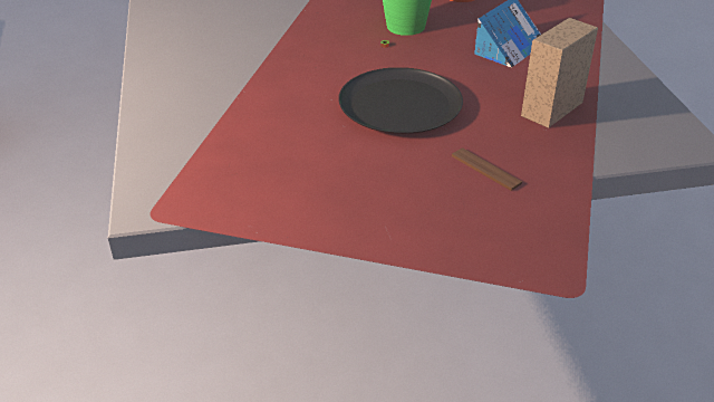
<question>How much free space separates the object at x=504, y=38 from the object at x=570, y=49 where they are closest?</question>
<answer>7.0 cm</answer>
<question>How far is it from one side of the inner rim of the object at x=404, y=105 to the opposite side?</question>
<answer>13.2 cm</answer>
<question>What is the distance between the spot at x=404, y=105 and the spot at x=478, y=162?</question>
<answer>12.6 cm</answer>
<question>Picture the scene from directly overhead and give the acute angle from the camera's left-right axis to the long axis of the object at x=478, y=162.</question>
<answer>48°</answer>
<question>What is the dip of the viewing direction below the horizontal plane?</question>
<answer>39°</answer>
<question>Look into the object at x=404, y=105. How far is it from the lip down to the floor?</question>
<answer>0.8 cm</answer>
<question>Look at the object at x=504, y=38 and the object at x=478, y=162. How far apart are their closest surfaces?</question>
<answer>18.6 cm</answer>
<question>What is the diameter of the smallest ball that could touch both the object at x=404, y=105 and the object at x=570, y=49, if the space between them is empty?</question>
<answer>6.3 cm</answer>
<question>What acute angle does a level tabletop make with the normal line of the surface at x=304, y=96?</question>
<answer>90°</answer>
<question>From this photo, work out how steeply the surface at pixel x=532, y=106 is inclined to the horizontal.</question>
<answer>90°</answer>
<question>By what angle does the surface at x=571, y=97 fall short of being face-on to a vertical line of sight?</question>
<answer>90°</answer>
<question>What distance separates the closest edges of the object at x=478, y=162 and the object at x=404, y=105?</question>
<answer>3.6 cm</answer>
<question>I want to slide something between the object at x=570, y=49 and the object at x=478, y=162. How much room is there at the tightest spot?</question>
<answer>9.4 cm</answer>
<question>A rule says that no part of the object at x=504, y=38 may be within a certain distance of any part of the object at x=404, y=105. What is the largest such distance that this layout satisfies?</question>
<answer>8.4 cm</answer>
